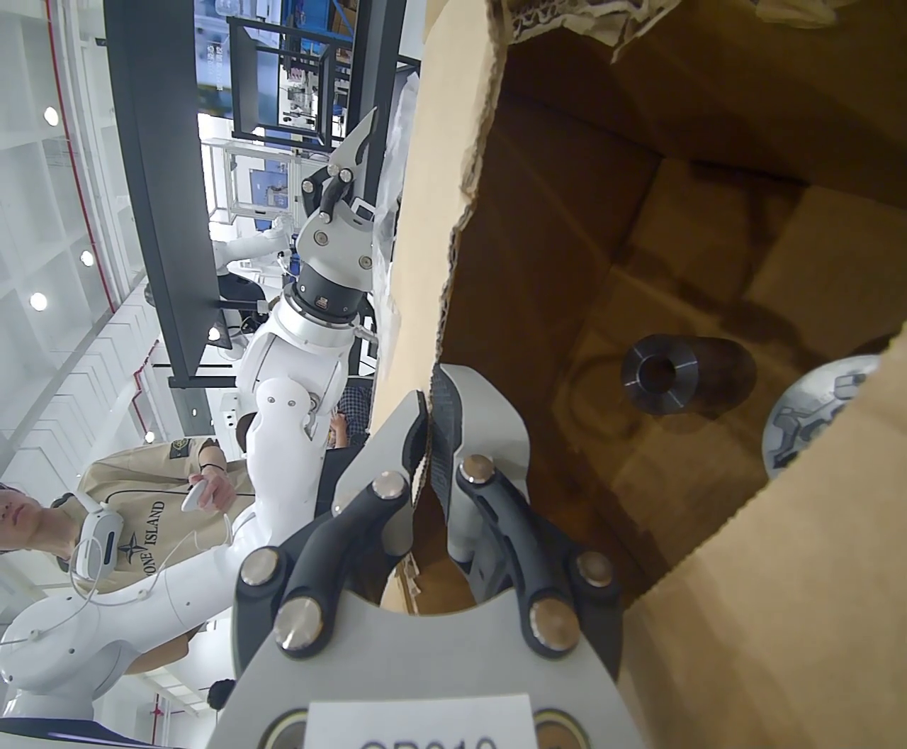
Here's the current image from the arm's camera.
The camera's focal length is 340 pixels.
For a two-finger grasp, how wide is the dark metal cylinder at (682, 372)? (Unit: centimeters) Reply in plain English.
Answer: Side to side, the width of the dark metal cylinder at (682, 372) is about 3.6 cm.
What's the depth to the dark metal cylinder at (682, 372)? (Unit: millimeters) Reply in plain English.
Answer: The estimated depth of the dark metal cylinder at (682, 372) from the camera is 151 mm.
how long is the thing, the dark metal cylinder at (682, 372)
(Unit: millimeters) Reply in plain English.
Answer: Judging from the image, the dark metal cylinder at (682, 372) is about 63 mm long.
